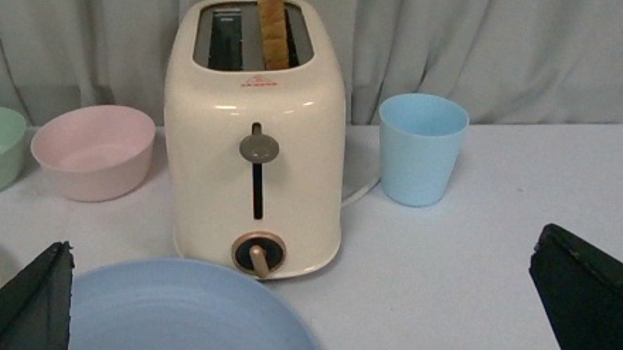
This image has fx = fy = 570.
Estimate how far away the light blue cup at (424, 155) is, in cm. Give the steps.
True span ≈ 10.3 cm
Edge pixels: (424, 94), (424, 206)
Span in pixels = 206 - 94 = 112 px
Distance from the camera = focal length * true span / span in pixels = 570 * 10.3 / 112 = 52.4 cm
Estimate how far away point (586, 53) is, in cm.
56.0
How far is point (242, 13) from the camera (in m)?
0.502
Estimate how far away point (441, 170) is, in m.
0.485
